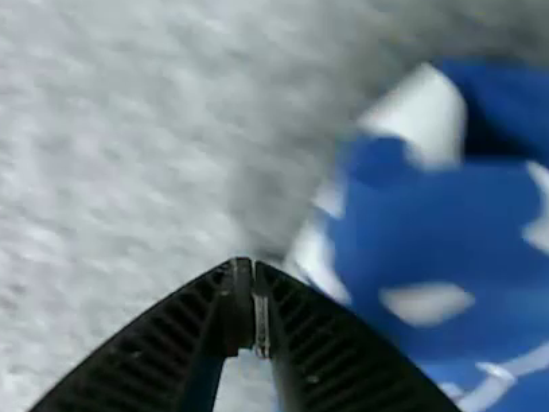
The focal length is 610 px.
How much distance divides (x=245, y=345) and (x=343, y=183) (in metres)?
0.038

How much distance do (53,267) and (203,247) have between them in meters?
0.033

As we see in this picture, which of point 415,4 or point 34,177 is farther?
point 34,177

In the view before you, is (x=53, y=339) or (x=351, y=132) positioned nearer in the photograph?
(x=351, y=132)

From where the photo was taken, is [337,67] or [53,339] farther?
[53,339]

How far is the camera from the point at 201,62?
0.346 ft

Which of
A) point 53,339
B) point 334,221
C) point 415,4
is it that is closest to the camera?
point 415,4

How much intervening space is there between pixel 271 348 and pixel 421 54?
0.059 metres

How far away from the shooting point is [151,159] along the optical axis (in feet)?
0.384

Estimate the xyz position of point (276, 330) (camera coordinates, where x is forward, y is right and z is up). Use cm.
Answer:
(11.0, 0.0, -2.2)

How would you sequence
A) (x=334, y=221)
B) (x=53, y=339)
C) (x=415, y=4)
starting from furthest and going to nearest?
1. (x=53, y=339)
2. (x=334, y=221)
3. (x=415, y=4)

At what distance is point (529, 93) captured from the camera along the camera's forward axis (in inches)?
4.25

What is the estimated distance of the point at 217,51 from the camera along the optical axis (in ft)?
0.341

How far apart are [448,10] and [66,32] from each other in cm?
6.3

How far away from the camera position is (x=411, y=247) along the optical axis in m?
0.120

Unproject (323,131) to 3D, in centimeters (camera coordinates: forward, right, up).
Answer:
(11.1, 0.9, 1.4)

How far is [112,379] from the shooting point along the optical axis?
9.6 cm

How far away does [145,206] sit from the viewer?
12.2 cm

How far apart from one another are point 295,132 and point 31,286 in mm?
70

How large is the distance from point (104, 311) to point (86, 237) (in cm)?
2.2

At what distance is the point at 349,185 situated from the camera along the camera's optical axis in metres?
0.115

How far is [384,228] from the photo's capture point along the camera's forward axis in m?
0.117

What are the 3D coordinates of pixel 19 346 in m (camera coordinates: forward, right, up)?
(0.149, -0.061, -0.034)
